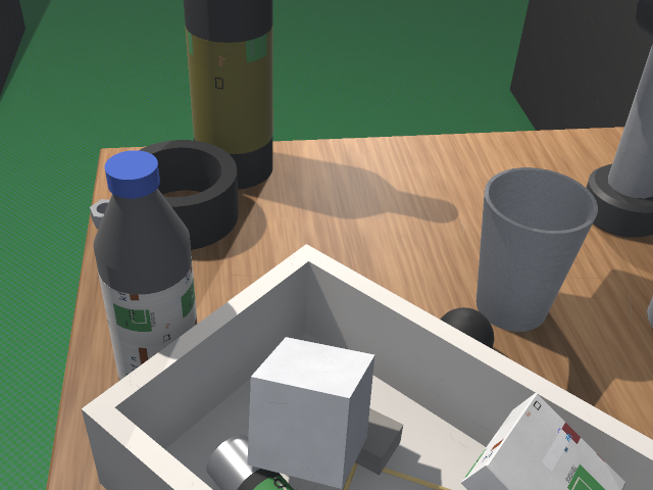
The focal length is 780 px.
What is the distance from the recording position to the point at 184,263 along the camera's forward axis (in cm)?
47.5

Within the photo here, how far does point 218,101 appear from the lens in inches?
26.75

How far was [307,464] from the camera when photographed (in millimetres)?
447

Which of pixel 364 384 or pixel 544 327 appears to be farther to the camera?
pixel 544 327

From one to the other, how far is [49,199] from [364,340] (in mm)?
1856

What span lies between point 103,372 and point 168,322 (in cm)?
10.5

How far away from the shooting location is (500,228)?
0.552m

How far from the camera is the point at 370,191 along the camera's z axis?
747 mm

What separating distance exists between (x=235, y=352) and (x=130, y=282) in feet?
0.327

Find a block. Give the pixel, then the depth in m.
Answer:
(380, 442), 0.496 m

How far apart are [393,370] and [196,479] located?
0.183m

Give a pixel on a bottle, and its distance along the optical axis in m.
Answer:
(143, 263), 0.454 m

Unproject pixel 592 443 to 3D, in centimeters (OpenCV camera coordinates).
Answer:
(15.4, 11.5, 45.9)

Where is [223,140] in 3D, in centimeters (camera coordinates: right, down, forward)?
(-9.3, -9.5, 70.4)

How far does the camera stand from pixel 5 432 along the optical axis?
1.591 metres

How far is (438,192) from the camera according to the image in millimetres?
750

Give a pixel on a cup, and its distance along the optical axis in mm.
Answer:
(526, 253), 551 mm

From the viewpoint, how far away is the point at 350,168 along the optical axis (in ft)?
2.541
